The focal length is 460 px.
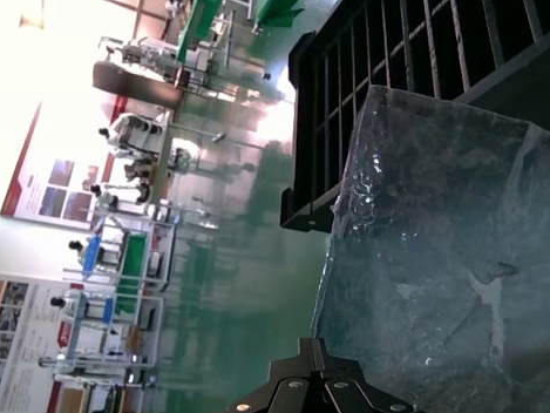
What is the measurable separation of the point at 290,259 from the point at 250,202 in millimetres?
1106

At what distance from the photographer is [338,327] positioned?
209mm

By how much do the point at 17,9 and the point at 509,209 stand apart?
9.15m

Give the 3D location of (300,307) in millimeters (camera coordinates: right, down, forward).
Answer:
(154, 592, 2728)

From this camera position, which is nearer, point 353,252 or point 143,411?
point 353,252

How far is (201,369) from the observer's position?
4.37 meters

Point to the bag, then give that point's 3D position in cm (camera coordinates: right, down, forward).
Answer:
[474,279], at (9.8, 3.6, 22.4)

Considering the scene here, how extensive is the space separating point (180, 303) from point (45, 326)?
2552 millimetres

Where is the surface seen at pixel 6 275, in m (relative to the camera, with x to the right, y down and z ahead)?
(-3.987, 1.014, 7.007)

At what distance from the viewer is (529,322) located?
0.23 meters

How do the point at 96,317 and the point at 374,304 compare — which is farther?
the point at 96,317

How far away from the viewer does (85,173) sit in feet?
25.77

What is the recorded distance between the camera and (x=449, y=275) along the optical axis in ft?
0.73

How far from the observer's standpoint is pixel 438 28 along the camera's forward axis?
1.541 feet

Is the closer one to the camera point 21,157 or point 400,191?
point 400,191

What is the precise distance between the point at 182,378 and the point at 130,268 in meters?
2.00

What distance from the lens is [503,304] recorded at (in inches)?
8.80

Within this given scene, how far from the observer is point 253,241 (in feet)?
12.26
